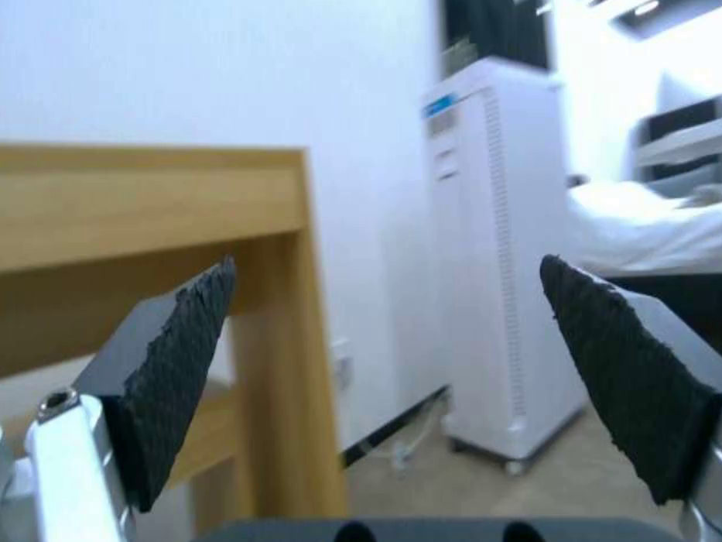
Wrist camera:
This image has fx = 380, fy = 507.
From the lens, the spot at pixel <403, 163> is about 1634 millimeters away.
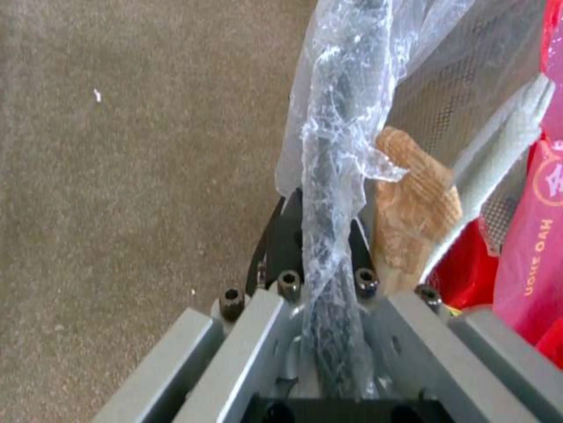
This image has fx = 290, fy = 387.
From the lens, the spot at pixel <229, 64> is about 458 millimeters away.
